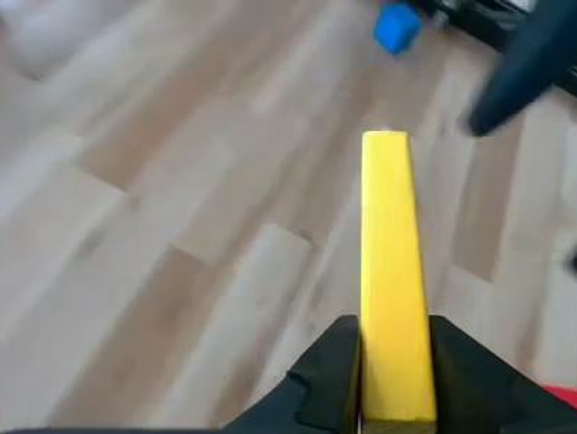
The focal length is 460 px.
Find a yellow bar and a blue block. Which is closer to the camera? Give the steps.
Yellow bar: at (398, 389), depth ≈ 8.6 cm
Blue block: at (398, 26), depth ≈ 44.2 cm
Comparison: 8.6 < 44.2
Closer to the camera: yellow bar
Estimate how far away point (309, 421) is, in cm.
6.1
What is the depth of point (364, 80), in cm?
42.9
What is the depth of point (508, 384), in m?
0.073
